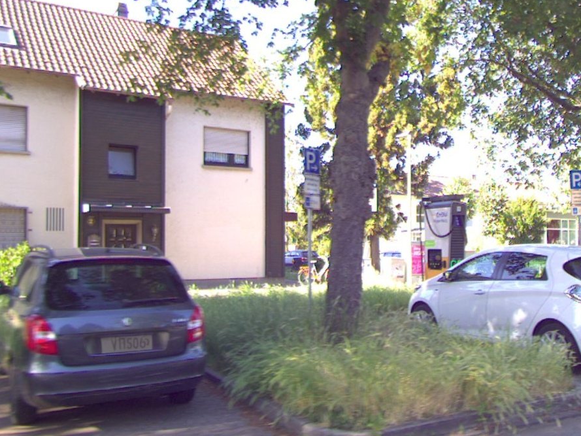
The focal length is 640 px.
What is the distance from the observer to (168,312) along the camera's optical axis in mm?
5777

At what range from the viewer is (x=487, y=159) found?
58.2 ft

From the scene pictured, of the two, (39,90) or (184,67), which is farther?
(39,90)

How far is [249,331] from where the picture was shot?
24.7 ft

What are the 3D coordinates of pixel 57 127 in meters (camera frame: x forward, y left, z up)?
(20.88, 7.19, 2.72)

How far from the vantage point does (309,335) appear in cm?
771

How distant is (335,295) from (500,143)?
40.6ft

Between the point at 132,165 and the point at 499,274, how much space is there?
15.3 m

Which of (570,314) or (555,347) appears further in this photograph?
(570,314)

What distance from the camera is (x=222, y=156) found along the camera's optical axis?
23844 millimetres

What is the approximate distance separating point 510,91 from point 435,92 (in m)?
6.51

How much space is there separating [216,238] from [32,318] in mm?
17820

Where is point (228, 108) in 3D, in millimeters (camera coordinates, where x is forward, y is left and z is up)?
(23652, 2190, 3811)

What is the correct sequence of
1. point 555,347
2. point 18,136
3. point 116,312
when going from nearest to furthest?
point 116,312 < point 555,347 < point 18,136

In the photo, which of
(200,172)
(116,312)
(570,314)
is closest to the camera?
(116,312)

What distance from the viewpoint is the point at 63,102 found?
21.0m

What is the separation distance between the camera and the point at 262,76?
41.7 ft

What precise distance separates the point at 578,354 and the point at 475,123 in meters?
9.86

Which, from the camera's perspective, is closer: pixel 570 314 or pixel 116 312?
pixel 116 312

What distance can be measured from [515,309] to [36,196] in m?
16.4

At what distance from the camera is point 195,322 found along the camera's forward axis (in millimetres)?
6021

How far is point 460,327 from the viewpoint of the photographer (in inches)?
302

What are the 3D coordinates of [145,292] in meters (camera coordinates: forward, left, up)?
(5.65, 1.23, -0.61)
